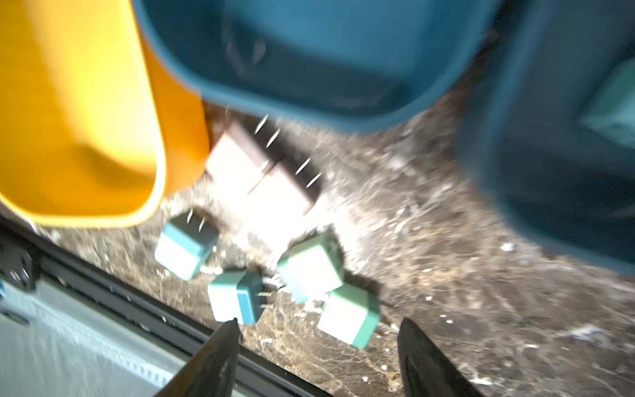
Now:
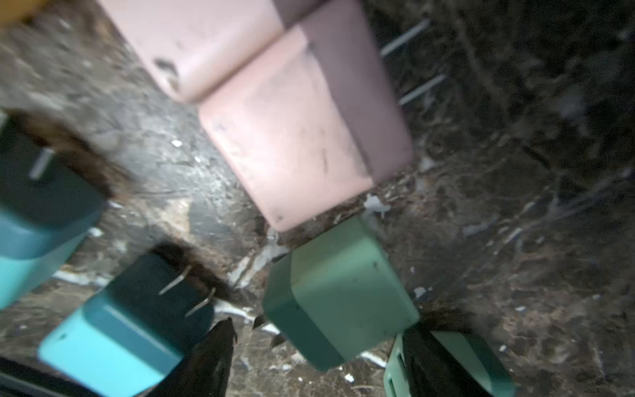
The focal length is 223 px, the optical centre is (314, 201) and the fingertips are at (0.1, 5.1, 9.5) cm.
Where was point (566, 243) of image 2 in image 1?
[434, 228]
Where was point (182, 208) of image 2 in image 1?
[244, 235]
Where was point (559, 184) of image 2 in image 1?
[411, 198]
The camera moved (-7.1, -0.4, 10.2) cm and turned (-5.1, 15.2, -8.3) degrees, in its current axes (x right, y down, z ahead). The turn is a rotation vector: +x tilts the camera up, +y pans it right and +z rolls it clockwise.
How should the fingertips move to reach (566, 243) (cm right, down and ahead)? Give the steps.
In image 1: (434, 228)
Lens distortion: small
With the camera's turn undone = (434, 228) rotated by (5.1, -15.2, 8.3) degrees = (362, 218)
Parallax in x = 362 - 566 = -204 px
Pixels from centre = 362 - 314 = 48 px
Depth = (focal length * move right - pixels from centre * move ahead) / parallax = (223 * (-7.1) - 48 * 10.2) / (-204) = (-1583.3 - 489.6) / (-204) = -2072.9 / (-204) = 10.2 cm
Right of the camera = (x - centre x) * depth / focal length = (566 - 314) * 10.2 / 223 = 11.5 cm
Down from the camera = (y - centre y) * depth / focal length = (243 - 201) * 10.2 / 223 = 1.9 cm
From the fingertips = (right, down, depth) - fingertips = (11.5, 1.9, 10.2) - (0.1, 5.1, 9.5) = (11.4, -3.2, 0.7) cm
Between the fingers? no
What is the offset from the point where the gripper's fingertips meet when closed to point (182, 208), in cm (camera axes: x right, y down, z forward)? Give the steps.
In image 1: (244, 235)
Lens distortion: small, but non-square pixels can throw off triangulation
Depth ≈ 8.9 cm
Right of the camera = (x - centre x) * depth / focal length = (182 - 314) * 8.9 / 223 = -5.3 cm
Down from the camera = (y - centre y) * depth / focal length = (208 - 201) * 8.9 / 223 = 0.3 cm
From the fingertips = (right, down, depth) - fingertips = (-5.3, 0.3, 8.9) - (0.1, 5.1, 9.5) = (-5.4, -4.8, -0.6) cm
Between the fingers? no
